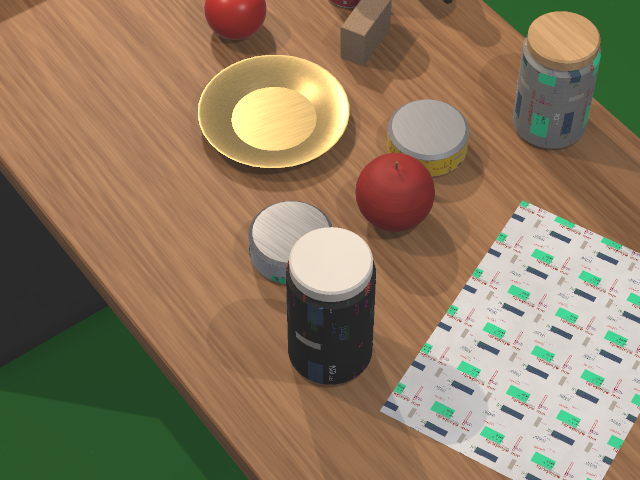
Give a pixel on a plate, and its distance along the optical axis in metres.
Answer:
[273,111], 1.718 metres

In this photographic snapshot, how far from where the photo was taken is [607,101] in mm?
2981

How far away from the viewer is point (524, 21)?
310.8 cm

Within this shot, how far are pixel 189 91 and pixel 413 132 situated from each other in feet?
0.850

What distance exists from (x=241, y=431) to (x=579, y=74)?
49.4cm

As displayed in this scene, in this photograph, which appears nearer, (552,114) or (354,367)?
(354,367)

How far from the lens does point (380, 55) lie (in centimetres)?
177.4

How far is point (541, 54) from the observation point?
1.590 metres

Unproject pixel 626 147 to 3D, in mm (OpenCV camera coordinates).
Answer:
(326, -99, 1692)

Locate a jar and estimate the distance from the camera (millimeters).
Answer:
(330,305), 1406 millimeters

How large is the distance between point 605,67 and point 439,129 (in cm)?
145.1

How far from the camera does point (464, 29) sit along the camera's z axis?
5.900 ft

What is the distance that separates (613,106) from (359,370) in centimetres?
159.8

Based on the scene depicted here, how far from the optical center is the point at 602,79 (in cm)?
301.5

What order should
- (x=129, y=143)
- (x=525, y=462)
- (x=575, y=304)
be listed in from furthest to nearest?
(x=129, y=143)
(x=575, y=304)
(x=525, y=462)

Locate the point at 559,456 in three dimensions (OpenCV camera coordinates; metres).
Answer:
(0.221, 0.200, 1.465)

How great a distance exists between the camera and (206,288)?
1.581 meters

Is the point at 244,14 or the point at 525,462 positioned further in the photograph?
the point at 244,14

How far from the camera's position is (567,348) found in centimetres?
153.7
